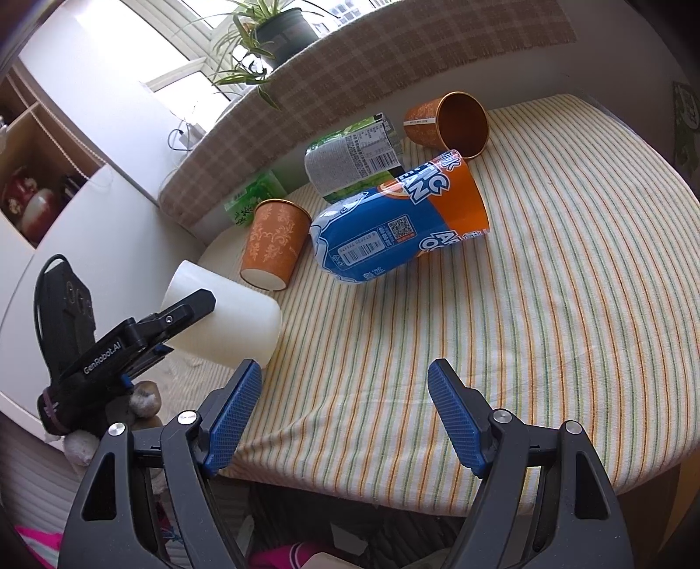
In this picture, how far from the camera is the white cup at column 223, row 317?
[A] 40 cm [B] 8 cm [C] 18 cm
[C] 18 cm
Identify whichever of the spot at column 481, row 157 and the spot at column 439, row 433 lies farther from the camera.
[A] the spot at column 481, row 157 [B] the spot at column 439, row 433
[A] the spot at column 481, row 157
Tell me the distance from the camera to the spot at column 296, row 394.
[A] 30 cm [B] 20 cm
[B] 20 cm
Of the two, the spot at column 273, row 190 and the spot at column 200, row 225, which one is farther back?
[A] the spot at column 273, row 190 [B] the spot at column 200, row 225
[B] the spot at column 200, row 225
